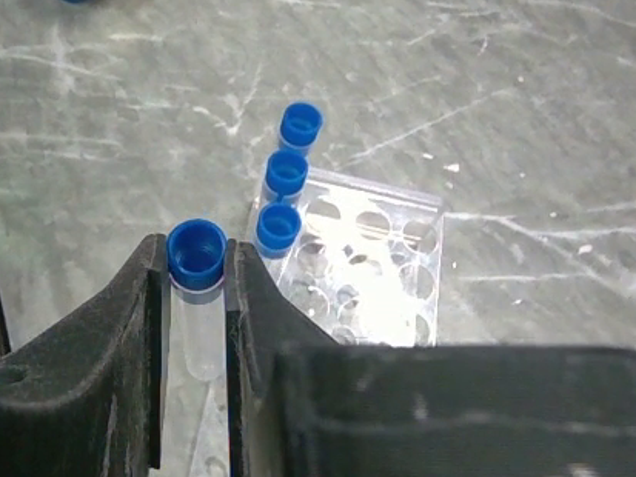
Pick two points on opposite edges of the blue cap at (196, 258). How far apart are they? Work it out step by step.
True size: about 1.5 cm
Edges: (196, 219), (196, 290)
Size in the image = 290 - 219 = 71 px
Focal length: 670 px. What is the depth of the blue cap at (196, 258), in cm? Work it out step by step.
Distance from the camera = focal length * true size / size in the image = 670 * 1.5 / 71 = 14.2 cm
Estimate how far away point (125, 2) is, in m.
0.353
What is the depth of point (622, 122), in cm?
33.7
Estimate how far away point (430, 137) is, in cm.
32.3
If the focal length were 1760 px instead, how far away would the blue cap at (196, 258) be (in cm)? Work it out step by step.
Distance from the camera = focal length * true size / size in the image = 1760 * 1.5 / 71 = 37.2 cm
